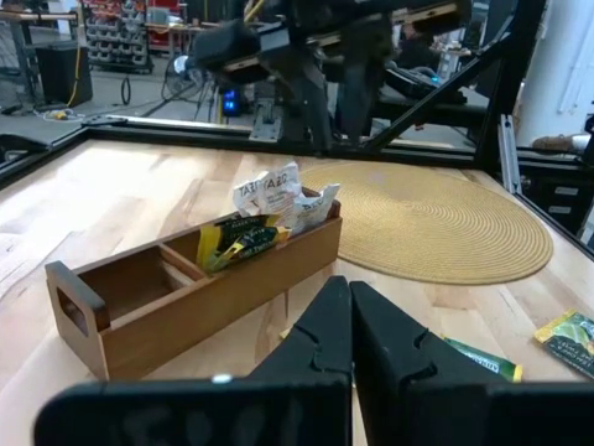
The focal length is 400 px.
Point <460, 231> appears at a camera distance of 45.4 centimeters.
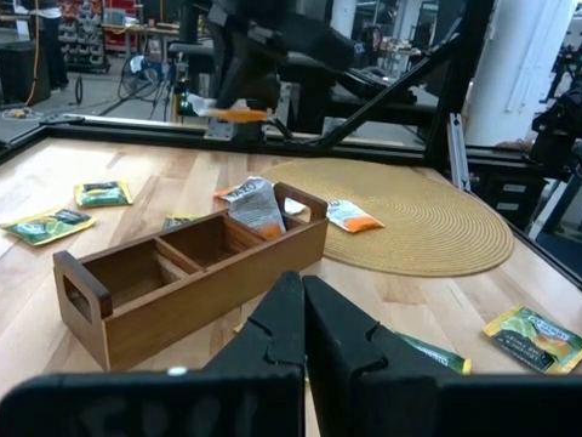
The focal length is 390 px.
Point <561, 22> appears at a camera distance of 283.3 centimeters.
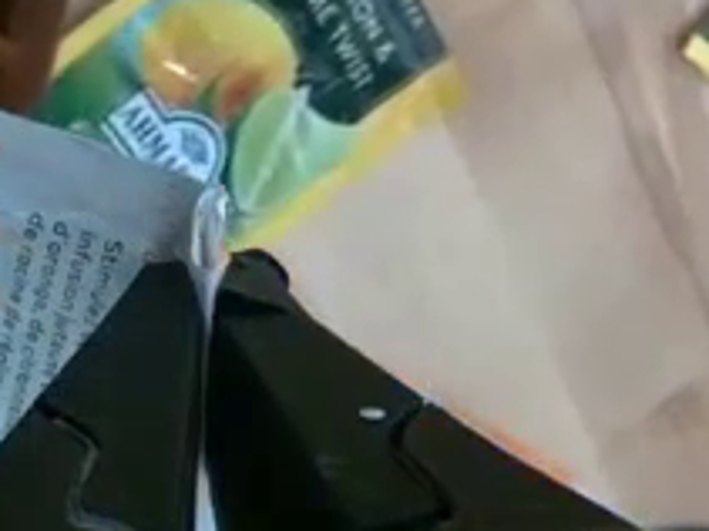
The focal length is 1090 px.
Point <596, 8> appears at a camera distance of 24.1 centimeters.
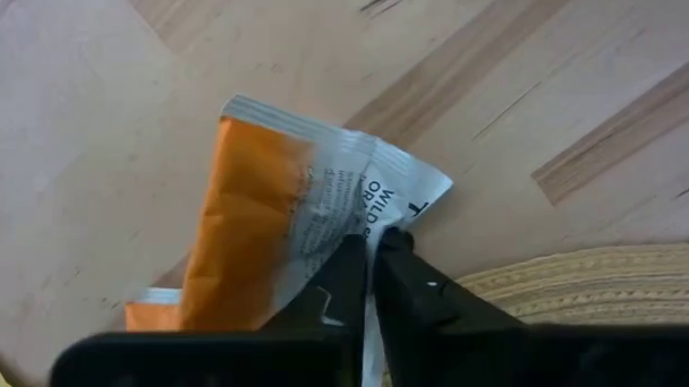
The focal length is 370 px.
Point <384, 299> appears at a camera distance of 9.0 centimeters.
